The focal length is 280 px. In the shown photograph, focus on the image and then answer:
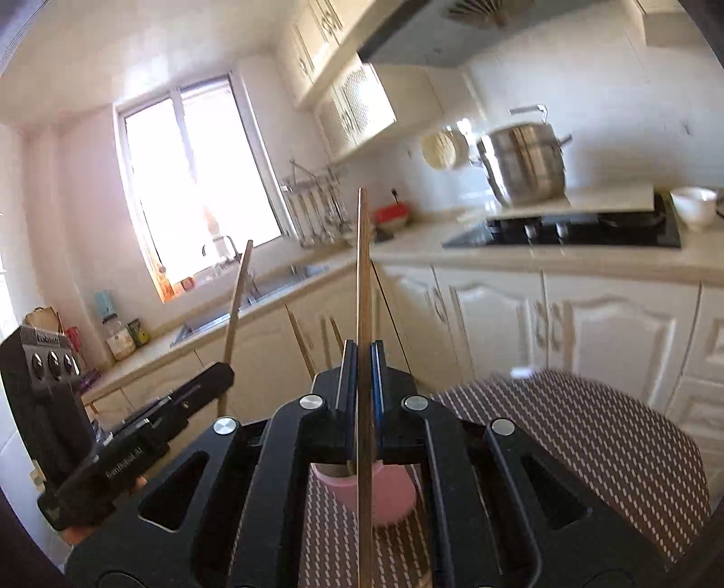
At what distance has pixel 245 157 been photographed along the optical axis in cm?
159.7

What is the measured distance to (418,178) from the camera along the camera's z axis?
1.603 meters

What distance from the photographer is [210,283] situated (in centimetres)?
145.4

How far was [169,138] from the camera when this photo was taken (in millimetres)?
1318

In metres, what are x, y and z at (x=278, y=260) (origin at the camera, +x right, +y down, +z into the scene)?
(-0.525, -0.110, 1.666)

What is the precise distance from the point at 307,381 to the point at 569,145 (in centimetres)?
148.6

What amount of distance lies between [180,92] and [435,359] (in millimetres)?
2293

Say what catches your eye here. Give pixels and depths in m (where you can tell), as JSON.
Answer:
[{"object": "white bowl", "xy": [692, 208]}, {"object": "dotted tablecloth", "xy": [588, 434]}, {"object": "pink cup", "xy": [391, 495], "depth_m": 0.216}]

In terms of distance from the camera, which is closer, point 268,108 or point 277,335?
point 277,335

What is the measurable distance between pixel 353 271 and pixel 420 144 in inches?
31.05

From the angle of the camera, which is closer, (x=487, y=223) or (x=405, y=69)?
(x=487, y=223)

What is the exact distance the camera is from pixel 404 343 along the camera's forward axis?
4.454ft

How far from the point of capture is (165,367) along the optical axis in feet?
2.881

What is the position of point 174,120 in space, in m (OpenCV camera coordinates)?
(-1.259, -1.052, 1.313)

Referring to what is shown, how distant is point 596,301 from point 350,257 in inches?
44.31

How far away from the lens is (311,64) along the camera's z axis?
118.9cm

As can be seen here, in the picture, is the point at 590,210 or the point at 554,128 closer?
the point at 590,210

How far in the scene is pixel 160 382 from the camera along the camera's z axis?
865 millimetres
